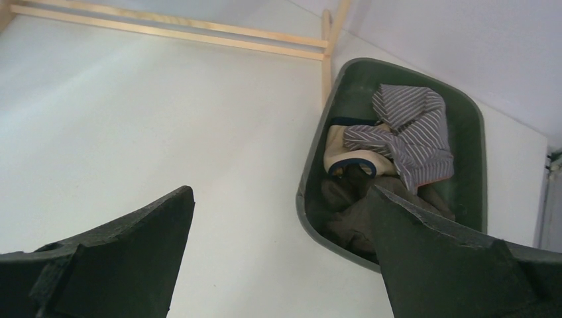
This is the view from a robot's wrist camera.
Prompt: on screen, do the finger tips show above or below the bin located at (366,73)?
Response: Below.

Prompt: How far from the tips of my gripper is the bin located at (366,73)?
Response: Approximately 42.6 centimetres.

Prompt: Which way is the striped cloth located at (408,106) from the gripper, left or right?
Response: Right.

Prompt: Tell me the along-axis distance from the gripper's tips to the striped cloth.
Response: Approximately 25.2 centimetres.

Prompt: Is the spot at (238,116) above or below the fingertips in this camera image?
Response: Above.

